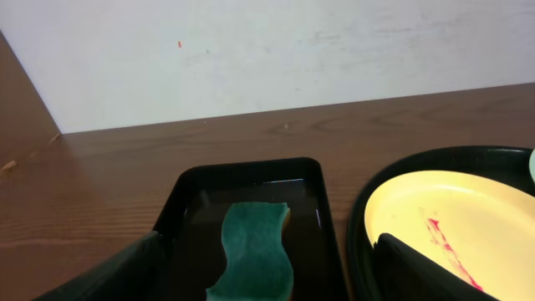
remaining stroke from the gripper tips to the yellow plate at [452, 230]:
14.2 centimeters
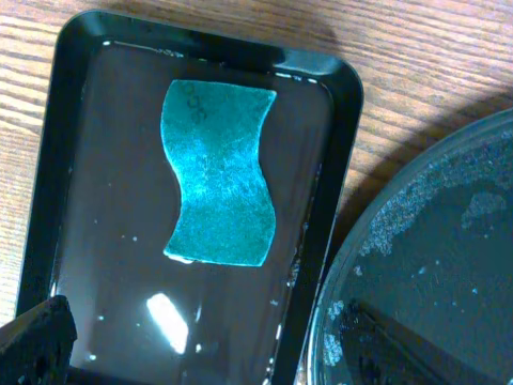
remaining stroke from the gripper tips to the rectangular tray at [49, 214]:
13.5 centimeters
